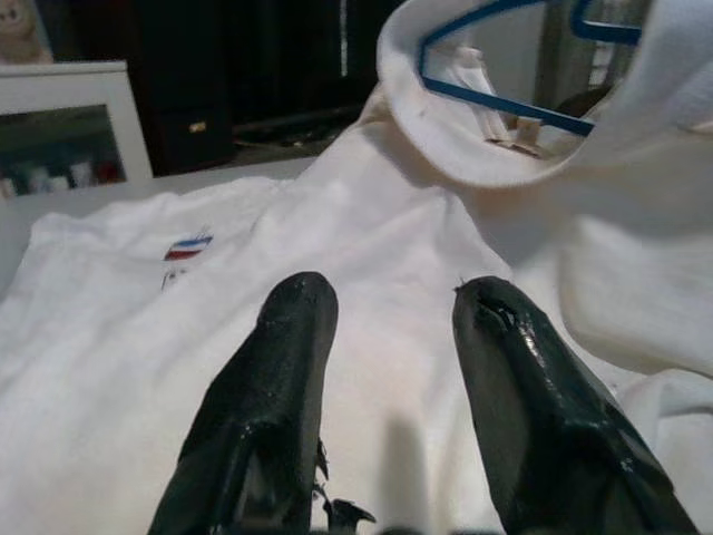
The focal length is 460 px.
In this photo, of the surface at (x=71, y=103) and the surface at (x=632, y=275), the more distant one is the surface at (x=71, y=103).
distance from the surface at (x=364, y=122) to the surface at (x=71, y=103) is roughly 90 cm
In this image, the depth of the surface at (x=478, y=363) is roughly 9 cm.
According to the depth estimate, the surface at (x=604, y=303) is 20 cm from the camera.
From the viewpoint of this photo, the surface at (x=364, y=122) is 33 cm away.
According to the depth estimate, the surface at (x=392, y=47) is 30 cm from the camera.
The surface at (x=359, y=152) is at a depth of 30 cm.
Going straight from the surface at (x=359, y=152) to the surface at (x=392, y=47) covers 7 cm.
